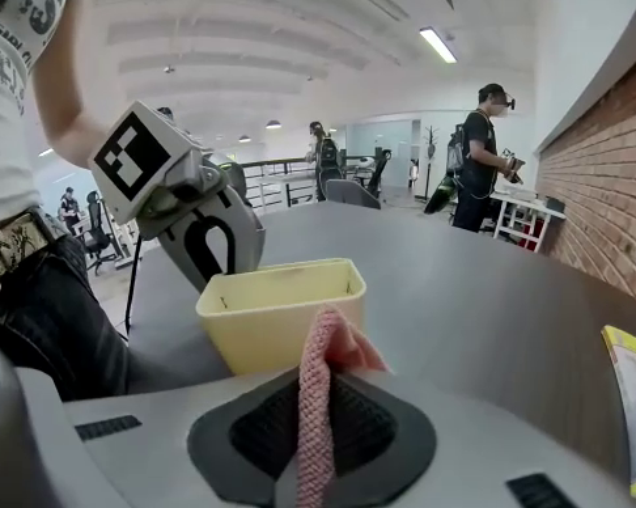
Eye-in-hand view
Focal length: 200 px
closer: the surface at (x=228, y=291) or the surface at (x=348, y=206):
surface at (x=228, y=291)
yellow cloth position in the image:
not in view
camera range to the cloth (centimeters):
8
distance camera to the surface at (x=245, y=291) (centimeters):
16
